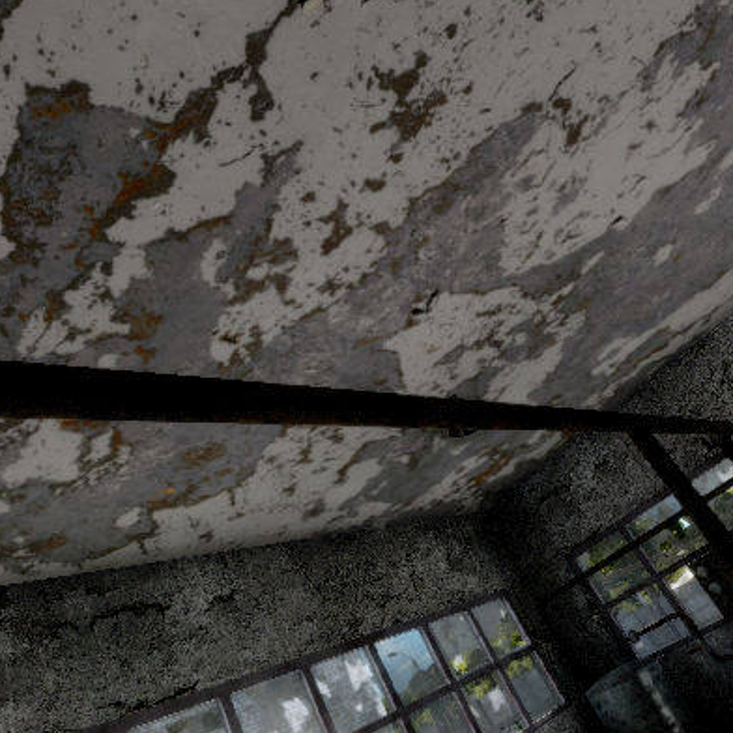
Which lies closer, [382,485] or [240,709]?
[382,485]

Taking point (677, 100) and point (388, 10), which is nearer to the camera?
point (388, 10)

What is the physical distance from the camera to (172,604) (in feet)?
24.8

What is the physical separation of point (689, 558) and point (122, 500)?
31.4 ft

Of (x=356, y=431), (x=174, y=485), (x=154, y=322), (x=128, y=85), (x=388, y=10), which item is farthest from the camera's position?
(x=356, y=431)

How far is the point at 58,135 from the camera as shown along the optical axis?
3.51 m

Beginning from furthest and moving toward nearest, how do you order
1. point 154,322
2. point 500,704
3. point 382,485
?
point 500,704, point 382,485, point 154,322

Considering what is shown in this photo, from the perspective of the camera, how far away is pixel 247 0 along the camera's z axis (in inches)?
136

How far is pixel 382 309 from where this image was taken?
590cm

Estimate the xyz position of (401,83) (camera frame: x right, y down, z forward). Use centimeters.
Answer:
(24, -179, 419)

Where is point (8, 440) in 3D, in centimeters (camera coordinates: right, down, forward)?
(-292, 64, 501)

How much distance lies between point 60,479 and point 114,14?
4.05 m

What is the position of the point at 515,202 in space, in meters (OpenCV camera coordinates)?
(1.35, -1.42, 5.58)

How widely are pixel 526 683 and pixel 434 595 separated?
1743 inches

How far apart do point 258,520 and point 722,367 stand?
8.31 m

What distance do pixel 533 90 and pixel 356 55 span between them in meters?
1.54

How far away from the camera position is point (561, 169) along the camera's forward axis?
18.1ft

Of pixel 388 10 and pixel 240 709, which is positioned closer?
pixel 388 10

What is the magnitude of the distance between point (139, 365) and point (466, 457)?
633 centimetres

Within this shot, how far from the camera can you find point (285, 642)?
8032mm

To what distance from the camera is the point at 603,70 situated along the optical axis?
487 centimetres

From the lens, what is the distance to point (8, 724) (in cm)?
568

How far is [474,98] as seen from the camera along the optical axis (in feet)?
14.9
